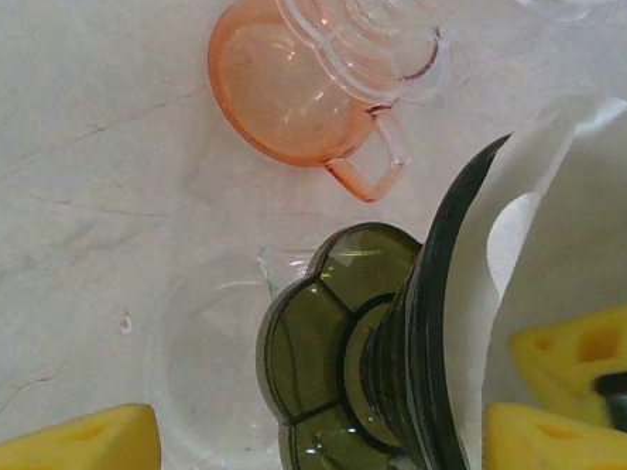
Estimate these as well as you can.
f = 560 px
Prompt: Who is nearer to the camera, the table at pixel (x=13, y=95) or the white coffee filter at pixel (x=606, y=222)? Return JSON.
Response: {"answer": "white coffee filter"}

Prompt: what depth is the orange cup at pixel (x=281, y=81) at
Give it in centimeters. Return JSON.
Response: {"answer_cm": 31.2}

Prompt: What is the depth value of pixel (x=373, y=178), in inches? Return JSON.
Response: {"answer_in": 13.3}

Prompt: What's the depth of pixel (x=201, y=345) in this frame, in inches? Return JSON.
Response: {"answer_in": 10.3}

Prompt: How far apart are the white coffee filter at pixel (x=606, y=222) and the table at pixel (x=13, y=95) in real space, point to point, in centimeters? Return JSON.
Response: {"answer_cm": 24.1}

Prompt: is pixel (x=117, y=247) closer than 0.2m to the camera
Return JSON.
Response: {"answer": false}

